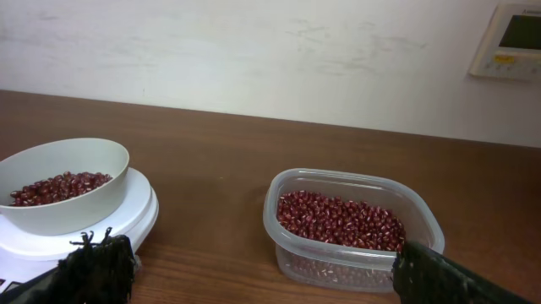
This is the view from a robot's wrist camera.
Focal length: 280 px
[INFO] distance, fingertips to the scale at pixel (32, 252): 0.260 m.
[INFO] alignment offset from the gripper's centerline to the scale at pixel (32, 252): 0.209 m left and 0.111 m down.
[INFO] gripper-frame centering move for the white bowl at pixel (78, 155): 0.222 m left and 0.065 m down.
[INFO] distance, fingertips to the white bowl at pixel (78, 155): 0.314 m.
